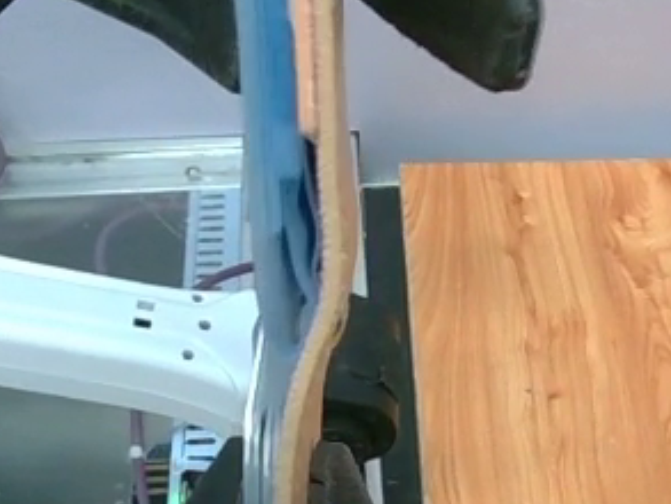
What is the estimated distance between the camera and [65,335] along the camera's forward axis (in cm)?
44.8

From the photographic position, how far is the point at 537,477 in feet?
1.925

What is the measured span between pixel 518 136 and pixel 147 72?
291mm

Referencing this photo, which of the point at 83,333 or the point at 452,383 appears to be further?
the point at 452,383

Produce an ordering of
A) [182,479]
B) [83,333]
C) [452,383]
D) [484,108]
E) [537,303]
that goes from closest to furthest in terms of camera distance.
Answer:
1. [83,333]
2. [182,479]
3. [452,383]
4. [537,303]
5. [484,108]

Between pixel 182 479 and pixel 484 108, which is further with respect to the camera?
pixel 484 108

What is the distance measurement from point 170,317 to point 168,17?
12.50 inches

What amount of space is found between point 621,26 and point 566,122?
0.089 meters

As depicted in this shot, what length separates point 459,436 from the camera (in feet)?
1.993

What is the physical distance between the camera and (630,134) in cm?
78.8

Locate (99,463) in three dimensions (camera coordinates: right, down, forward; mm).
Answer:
(-145, 131, 598)

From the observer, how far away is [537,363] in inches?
25.36

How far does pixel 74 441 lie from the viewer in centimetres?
61.0

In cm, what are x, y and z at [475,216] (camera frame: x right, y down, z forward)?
(10.3, -2.5, 73.2)

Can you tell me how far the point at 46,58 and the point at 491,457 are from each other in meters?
0.426

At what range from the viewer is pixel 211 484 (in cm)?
12.0

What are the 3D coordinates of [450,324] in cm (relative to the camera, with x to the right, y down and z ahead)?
(7.8, 5.0, 66.7)

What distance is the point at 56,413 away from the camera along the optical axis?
0.622 metres

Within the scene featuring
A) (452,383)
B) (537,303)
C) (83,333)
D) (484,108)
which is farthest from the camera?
(484,108)

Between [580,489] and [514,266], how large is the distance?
6.99 inches

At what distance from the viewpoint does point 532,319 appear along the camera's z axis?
0.668 metres

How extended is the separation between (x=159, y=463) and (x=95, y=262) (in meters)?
0.181

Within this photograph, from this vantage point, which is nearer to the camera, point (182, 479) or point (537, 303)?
point (182, 479)
